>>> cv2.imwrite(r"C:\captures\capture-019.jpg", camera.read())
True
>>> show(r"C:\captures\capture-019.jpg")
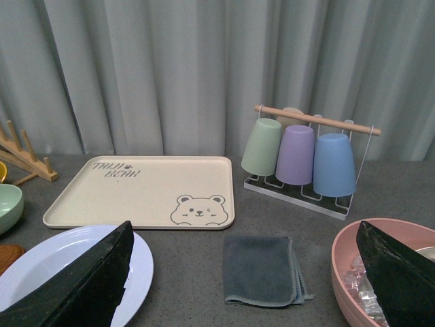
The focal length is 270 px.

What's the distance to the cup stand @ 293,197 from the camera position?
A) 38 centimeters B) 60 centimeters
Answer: B)
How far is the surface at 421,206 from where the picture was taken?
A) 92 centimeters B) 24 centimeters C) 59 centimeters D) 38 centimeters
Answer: C)
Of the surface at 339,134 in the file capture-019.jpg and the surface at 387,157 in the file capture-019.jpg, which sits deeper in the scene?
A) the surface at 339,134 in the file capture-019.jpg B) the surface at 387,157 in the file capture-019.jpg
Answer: B)
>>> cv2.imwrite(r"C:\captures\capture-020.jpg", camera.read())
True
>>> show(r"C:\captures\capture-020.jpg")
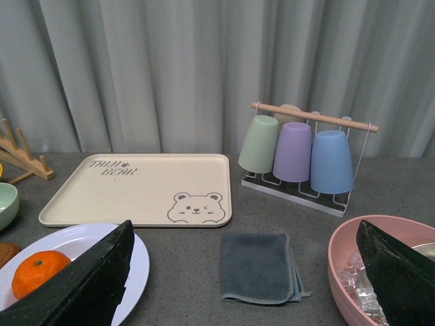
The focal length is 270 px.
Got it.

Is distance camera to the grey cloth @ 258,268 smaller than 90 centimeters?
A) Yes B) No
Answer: A)
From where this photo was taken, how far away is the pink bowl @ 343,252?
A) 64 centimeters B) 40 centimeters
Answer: B)
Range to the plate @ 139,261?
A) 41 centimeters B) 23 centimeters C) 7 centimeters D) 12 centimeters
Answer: A)
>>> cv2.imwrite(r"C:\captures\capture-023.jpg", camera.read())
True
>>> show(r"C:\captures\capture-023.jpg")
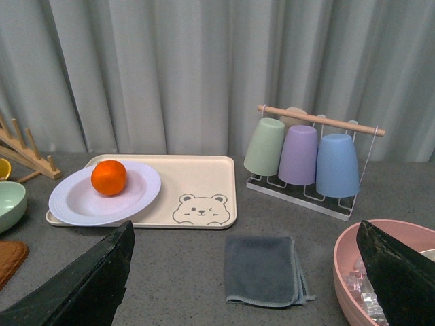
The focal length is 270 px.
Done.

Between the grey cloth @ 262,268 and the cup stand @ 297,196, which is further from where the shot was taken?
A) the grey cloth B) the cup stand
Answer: B)
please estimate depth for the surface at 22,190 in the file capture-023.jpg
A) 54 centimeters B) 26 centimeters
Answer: A)
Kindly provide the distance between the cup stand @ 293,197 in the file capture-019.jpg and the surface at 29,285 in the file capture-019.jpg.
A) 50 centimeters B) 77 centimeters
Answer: A)
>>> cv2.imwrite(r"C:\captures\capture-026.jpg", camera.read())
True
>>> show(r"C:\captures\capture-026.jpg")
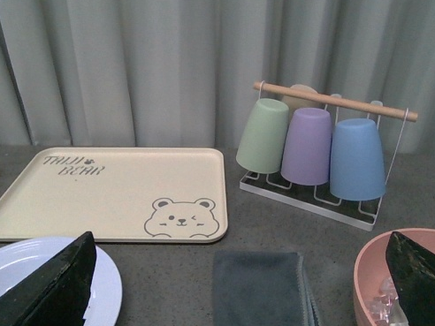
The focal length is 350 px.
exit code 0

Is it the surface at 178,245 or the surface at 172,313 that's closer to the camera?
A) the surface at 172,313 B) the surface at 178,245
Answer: A)
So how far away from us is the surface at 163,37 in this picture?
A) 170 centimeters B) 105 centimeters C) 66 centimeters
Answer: C)
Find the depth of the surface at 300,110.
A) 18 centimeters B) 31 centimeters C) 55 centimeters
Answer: C)
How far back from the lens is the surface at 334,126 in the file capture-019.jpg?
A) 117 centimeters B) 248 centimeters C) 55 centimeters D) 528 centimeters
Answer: C)
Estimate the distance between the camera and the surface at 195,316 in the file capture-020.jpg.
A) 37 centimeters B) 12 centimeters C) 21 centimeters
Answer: A)
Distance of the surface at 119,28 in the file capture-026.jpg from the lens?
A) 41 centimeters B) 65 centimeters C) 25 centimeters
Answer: B)
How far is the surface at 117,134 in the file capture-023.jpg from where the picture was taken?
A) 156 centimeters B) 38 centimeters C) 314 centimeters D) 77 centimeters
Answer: D)
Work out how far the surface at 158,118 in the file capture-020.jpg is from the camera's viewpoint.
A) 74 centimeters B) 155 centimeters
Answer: A)
